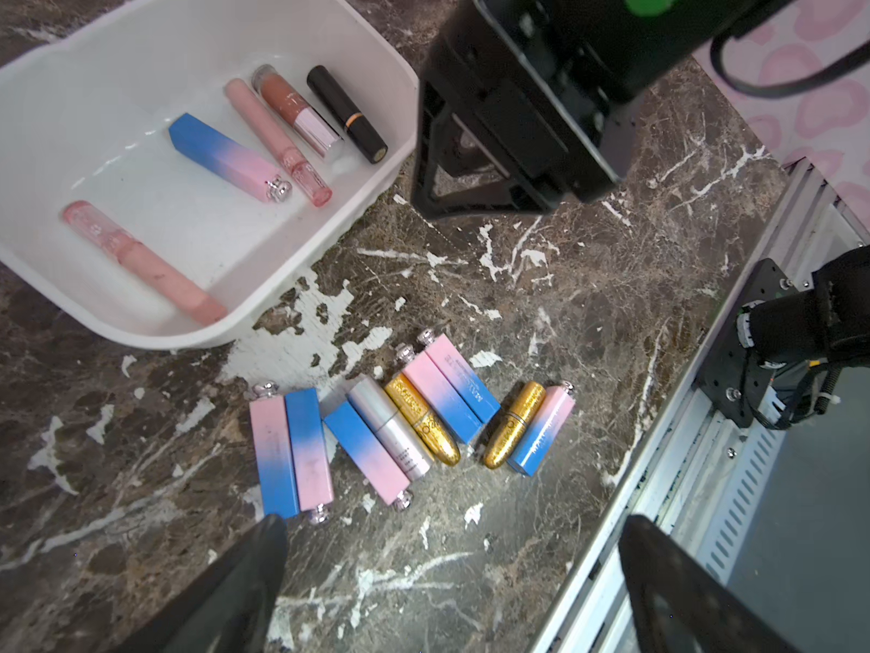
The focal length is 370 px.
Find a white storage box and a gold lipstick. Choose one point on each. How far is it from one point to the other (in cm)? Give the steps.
White storage box: at (54, 130), depth ≈ 21.3 cm
Gold lipstick: at (522, 411), depth ≈ 28.7 cm
Offset across the image ≈ 33.4 cm
Depth offset = 28.7 − 21.3 = 7.4 cm
Distance = √(offset across the image² + depth offset²) = √(33.4² + 7.4²) = 34.2 cm
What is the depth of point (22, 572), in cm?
19.5
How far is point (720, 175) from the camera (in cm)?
45.8
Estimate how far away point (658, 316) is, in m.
0.376
